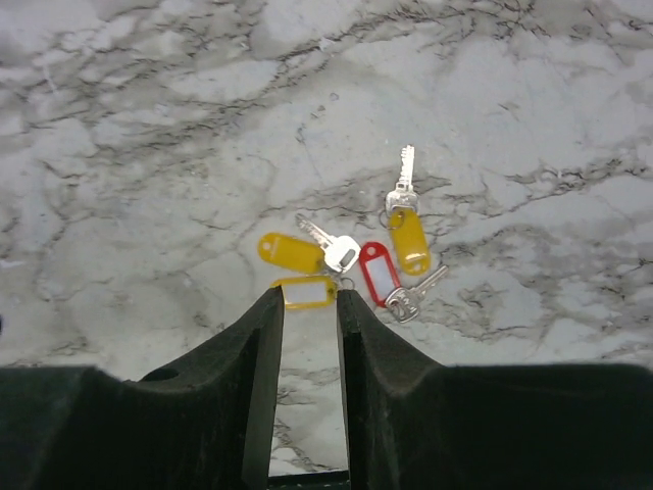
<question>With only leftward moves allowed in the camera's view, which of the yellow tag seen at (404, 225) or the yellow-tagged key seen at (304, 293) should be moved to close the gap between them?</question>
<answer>the yellow tag</answer>
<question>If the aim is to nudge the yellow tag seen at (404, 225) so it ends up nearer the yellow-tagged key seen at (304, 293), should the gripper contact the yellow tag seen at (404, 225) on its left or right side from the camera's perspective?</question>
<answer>right</answer>
